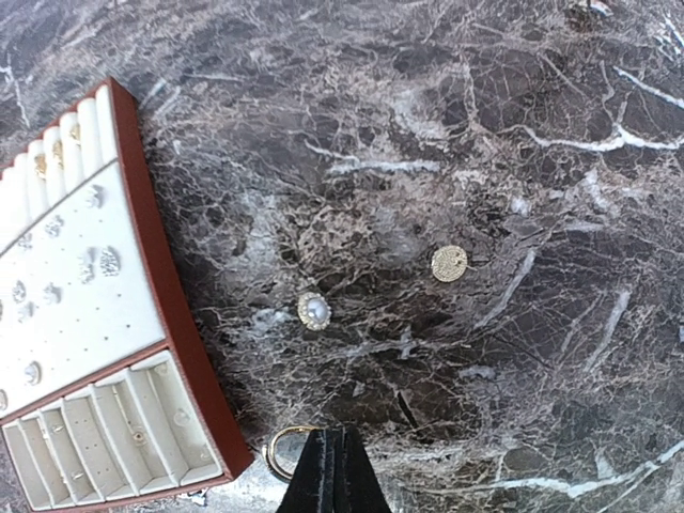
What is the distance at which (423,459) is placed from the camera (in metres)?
0.131

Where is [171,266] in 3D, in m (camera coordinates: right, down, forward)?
(-0.073, 0.004, 0.156)

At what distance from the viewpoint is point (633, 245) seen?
13.2cm

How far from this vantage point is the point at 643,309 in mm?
126

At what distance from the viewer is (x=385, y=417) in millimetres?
137

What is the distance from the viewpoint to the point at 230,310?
0.505 feet

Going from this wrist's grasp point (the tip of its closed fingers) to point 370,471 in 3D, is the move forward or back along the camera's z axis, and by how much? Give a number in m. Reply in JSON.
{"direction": "back", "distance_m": 0.023}

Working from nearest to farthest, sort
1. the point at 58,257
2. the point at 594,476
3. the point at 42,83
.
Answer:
the point at 594,476
the point at 58,257
the point at 42,83

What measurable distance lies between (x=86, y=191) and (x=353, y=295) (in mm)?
138

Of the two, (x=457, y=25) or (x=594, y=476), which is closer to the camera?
(x=594, y=476)

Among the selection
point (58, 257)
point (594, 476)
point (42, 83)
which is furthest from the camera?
point (42, 83)

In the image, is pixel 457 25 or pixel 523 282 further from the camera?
pixel 457 25

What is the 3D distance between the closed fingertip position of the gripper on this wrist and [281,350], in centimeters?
6.0

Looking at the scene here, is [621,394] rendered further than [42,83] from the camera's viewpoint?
No

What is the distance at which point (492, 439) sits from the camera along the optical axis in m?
0.129

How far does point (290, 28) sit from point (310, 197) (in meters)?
0.105

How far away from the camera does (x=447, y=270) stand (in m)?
0.138

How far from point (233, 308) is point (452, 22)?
184 millimetres

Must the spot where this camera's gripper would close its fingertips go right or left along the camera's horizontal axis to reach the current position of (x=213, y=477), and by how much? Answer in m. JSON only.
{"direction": "left", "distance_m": 0.047}

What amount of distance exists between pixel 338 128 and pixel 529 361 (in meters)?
0.132

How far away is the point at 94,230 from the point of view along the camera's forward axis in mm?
146

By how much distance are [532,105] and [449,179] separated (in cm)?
6.2

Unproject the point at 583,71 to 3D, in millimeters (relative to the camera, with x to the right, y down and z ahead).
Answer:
(136, -101, 149)

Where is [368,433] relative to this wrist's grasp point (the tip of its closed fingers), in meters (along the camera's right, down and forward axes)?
(0.014, 0.019, 0.043)

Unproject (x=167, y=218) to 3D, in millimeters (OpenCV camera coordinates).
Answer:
(-80, -19, 166)

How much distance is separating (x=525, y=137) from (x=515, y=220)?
0.138 ft

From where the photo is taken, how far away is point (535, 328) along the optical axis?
134 millimetres
